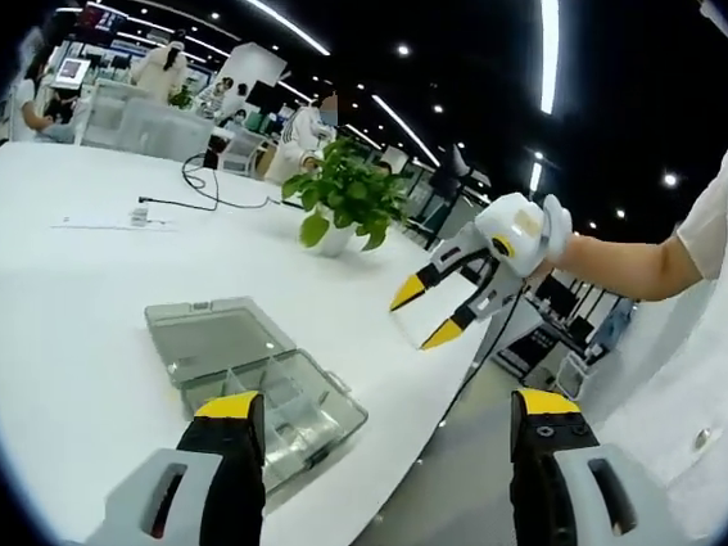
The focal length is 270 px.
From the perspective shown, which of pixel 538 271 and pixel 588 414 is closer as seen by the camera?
pixel 538 271

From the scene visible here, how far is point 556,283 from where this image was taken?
2.78 meters

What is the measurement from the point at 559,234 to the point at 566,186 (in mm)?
5118

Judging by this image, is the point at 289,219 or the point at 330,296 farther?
the point at 289,219

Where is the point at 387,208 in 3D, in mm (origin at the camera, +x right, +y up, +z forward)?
(62, 176, 726)

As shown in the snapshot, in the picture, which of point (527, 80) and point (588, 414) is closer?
point (588, 414)

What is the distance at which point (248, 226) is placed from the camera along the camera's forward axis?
67.3cm

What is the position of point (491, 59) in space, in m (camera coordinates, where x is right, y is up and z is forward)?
(1.499, 2.662, 2.285)

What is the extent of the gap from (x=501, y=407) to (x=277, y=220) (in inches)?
31.69

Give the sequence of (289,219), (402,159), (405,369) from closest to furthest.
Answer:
(405,369) < (289,219) < (402,159)

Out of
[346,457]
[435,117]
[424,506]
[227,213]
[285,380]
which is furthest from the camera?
[435,117]

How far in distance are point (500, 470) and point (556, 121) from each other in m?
4.03

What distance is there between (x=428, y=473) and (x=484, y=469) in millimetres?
75

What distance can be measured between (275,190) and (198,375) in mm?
1133

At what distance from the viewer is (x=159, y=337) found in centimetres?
22.1

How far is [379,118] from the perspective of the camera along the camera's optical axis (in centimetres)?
543.9

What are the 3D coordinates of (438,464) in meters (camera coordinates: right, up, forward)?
(0.088, -0.239, 0.266)

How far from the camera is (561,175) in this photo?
350.7 centimetres

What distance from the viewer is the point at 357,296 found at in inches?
25.68

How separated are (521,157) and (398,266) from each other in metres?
4.42

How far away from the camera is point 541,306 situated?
2.75 m

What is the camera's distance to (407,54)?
10.092 feet

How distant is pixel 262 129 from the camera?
3.43m
